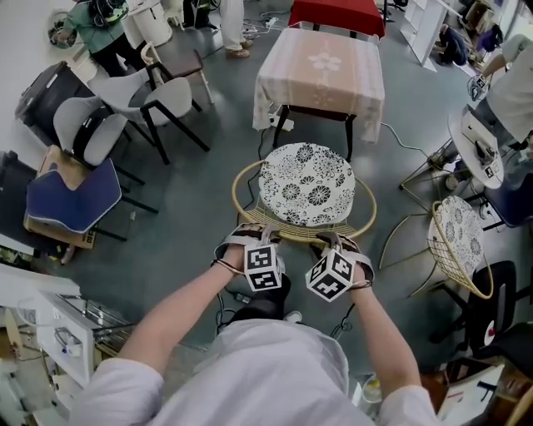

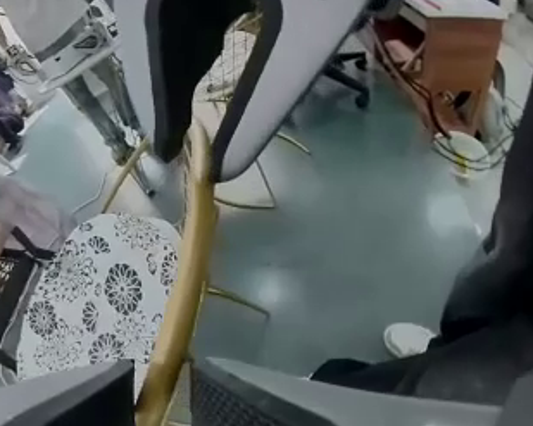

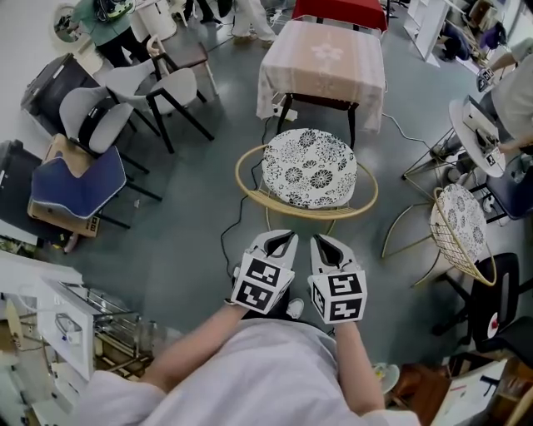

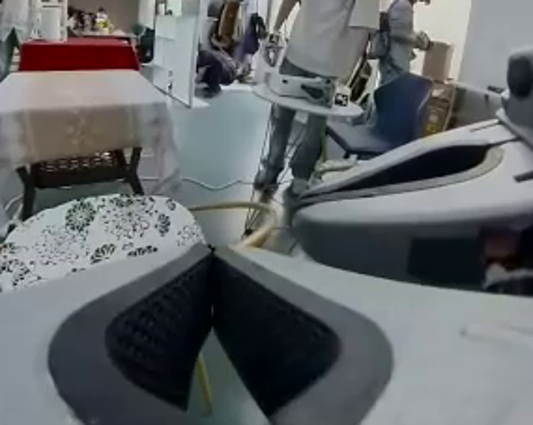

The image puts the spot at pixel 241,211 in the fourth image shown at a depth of 61 in.
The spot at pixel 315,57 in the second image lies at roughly 4 in from the camera.
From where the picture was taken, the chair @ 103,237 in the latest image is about 23 in away.
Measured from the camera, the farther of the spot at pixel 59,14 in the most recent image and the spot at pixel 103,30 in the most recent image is the spot at pixel 103,30 in the most recent image.
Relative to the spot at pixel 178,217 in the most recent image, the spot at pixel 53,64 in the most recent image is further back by 21 in.
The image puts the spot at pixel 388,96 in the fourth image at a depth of 61 in.
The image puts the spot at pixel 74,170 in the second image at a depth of 59 in.
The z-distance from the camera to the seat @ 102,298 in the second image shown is 15 in.
